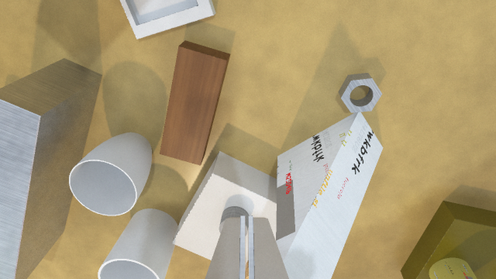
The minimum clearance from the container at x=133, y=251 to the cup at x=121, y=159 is 2.0 inches.
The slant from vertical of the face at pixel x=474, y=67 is 90 deg.
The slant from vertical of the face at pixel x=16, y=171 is 90 deg.
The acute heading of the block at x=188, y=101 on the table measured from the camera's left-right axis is 74 deg.
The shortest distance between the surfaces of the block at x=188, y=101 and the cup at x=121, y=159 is 0.4 inches.
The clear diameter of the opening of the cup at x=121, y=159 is 2.4 inches.
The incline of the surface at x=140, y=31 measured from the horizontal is 0 deg.
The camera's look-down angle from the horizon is 61 deg.
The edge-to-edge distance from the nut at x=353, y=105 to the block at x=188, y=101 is 4.3 inches.
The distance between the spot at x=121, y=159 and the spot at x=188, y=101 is 3.2 inches.
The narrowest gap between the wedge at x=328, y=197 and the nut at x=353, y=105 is 0.2 inches.
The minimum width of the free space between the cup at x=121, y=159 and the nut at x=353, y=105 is 7.9 inches.
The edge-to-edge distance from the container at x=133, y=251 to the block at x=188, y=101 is 3.8 inches.
